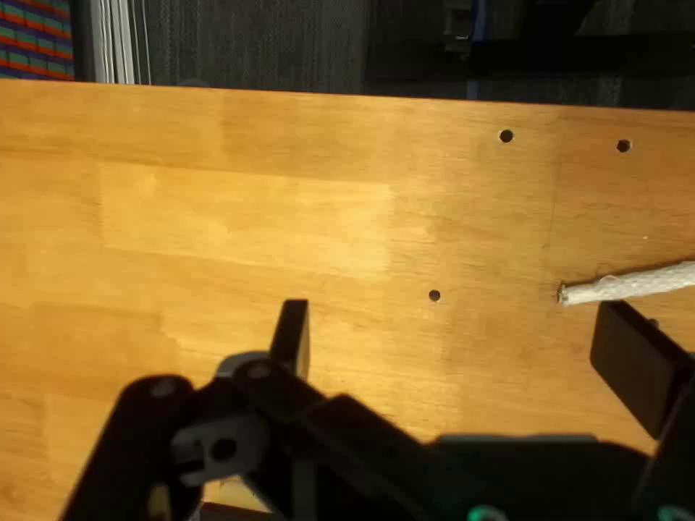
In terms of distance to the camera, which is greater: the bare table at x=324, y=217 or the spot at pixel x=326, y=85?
spot at pixel x=326, y=85
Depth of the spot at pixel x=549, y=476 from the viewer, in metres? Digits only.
0.086
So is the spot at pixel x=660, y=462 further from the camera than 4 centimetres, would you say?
Yes.
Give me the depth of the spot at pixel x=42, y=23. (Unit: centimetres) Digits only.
106.1
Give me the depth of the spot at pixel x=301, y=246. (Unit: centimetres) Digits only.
44.5
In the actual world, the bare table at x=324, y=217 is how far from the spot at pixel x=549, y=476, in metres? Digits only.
0.361
